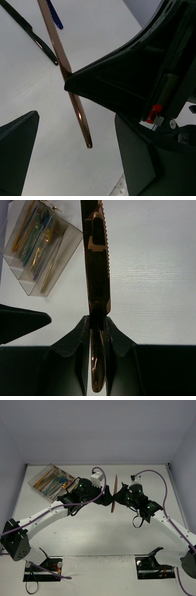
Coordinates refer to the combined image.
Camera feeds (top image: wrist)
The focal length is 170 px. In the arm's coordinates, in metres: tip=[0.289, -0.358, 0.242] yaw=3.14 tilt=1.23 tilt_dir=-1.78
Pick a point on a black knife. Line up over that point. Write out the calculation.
Black knife: at (24, 25)
Spot straight below the gripper: (27, 131)
Gap right in the image ≈ -0.031 m
Gap up in the image ≈ 0.230 m
Image right, in the arm's axes = (cos(yaw), sin(yaw)) = (cos(3.14), sin(3.14)) = (-1.000, 0.002)
Image up, in the arm's axes = (-sin(yaw), cos(yaw)) = (-0.002, -1.000)
Move = gap right × image right + gap up × image up = -0.031 × (-1.000, 0.002) + 0.230 × (-0.002, -1.000) = (0.031, -0.230) m
New position = tip + move = (0.289, -0.358) + (0.031, -0.230) = (0.320, -0.588) m
Length of the move = √(0.031² + (-0.230)²) = 0.232 m
Lined up before the move (within 0.02 m)? 0.232 ≥ 0.02, so no
